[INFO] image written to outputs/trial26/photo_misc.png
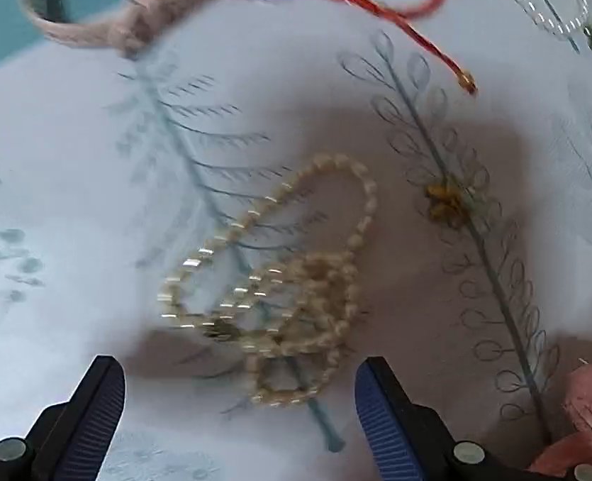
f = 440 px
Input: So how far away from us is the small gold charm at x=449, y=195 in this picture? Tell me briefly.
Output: Maybe 159 millimetres.
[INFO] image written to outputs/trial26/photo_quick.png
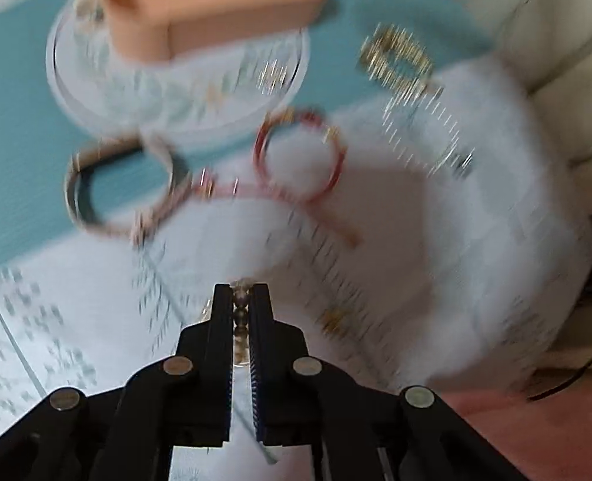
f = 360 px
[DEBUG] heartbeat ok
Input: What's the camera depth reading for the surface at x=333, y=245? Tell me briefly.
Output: Depth: 231 millimetres.
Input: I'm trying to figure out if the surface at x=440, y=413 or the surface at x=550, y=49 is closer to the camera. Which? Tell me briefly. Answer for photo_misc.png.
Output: The surface at x=440, y=413 is nearer.
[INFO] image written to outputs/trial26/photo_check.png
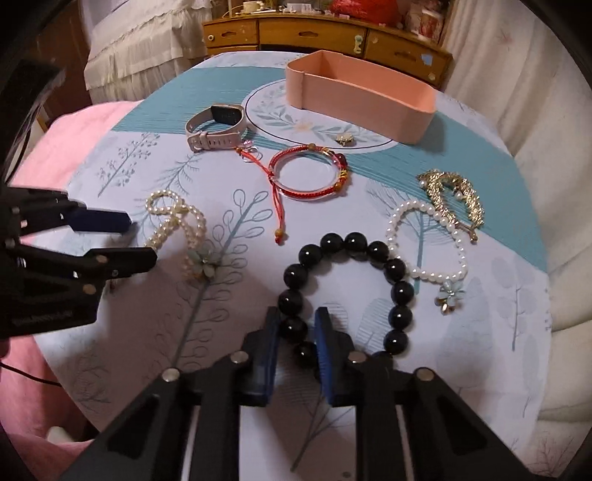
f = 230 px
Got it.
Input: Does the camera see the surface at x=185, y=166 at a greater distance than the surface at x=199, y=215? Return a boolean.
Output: True
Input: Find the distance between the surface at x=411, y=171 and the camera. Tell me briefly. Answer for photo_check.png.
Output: About 184 millimetres from the camera.
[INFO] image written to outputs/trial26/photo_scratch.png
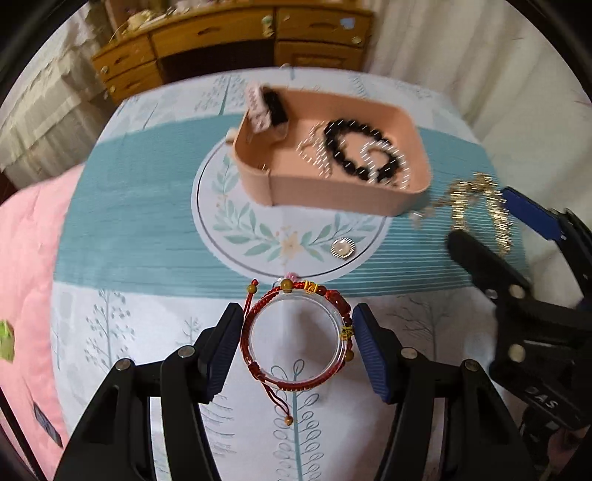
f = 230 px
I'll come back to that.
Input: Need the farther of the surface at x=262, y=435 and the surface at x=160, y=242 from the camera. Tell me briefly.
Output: Farther: the surface at x=160, y=242
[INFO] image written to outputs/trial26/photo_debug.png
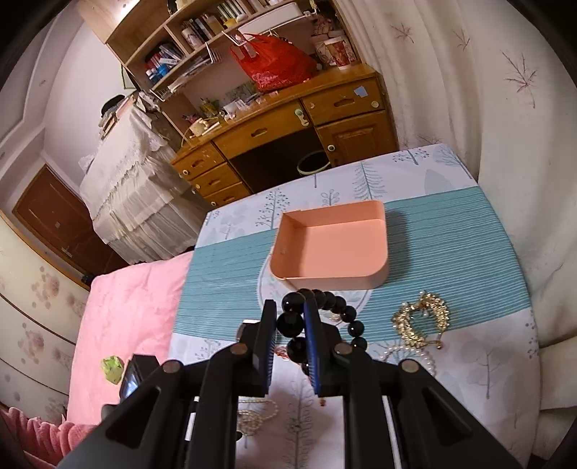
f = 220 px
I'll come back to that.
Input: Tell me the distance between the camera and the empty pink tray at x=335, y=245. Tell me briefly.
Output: Somewhere near 358 millimetres.
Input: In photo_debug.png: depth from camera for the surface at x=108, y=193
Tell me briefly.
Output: I'd estimate 1344 millimetres.
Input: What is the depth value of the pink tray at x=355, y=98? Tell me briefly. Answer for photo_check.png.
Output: Maybe 183 millimetres.
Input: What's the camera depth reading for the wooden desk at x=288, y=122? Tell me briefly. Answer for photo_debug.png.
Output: 874 millimetres or so.
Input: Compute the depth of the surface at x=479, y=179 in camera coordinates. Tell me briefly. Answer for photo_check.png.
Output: Roughly 190 millimetres.
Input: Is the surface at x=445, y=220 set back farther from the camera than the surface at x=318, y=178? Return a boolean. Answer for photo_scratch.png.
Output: True
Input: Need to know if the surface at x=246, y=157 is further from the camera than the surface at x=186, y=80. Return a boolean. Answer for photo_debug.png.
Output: True
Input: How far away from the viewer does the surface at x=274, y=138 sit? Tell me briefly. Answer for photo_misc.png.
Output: 146 millimetres from the camera.
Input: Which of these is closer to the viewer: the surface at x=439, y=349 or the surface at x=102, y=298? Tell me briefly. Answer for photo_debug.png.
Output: It looks like the surface at x=439, y=349 is nearer.
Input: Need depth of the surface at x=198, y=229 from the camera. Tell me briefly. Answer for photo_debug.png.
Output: 1410 millimetres, roughly.
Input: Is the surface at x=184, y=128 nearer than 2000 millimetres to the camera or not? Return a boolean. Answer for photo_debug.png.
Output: True
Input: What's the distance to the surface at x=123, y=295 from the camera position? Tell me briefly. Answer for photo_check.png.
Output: Around 130 millimetres.
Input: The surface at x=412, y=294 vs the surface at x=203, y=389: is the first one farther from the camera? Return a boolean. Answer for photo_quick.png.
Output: True
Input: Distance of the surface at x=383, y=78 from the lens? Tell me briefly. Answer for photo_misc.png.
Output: Maybe 157 millimetres.
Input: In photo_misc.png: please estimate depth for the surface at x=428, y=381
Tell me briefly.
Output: Close to 152 millimetres.
